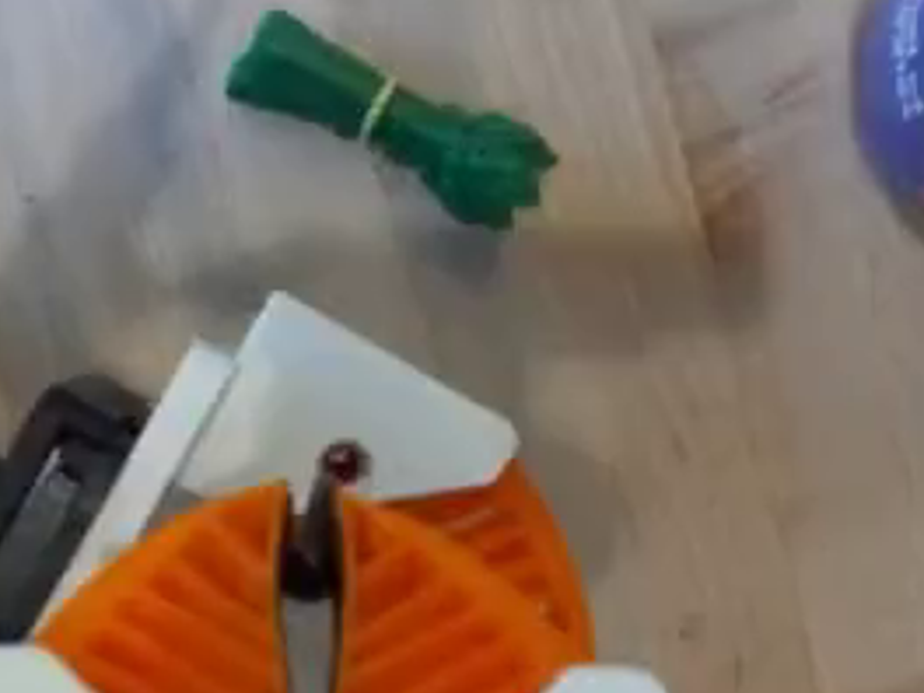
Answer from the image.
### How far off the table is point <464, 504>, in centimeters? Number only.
17.4

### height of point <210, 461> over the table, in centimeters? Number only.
18.5

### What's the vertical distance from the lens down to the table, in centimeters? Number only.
41.1

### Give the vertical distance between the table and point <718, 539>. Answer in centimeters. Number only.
0.0

